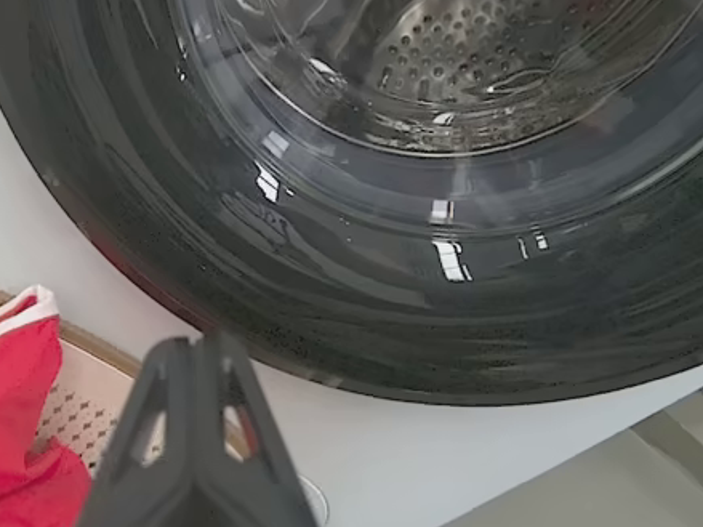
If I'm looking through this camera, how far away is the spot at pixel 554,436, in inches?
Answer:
20.5in
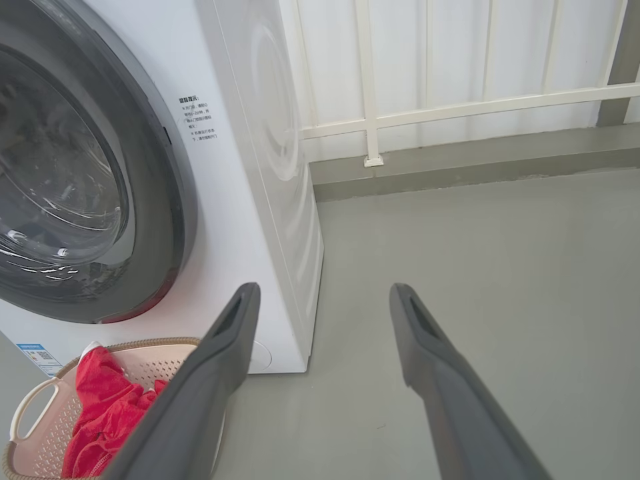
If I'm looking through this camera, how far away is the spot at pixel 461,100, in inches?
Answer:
40.9in
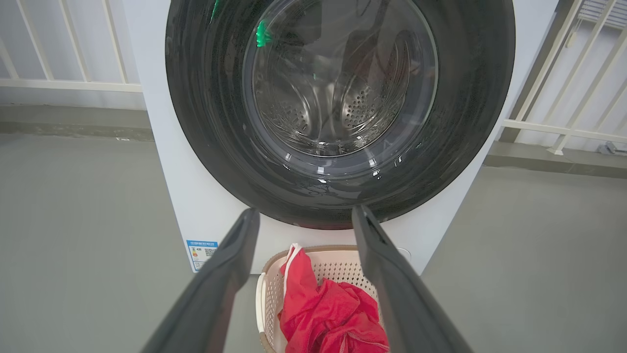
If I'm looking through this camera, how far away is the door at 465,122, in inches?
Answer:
13.8in
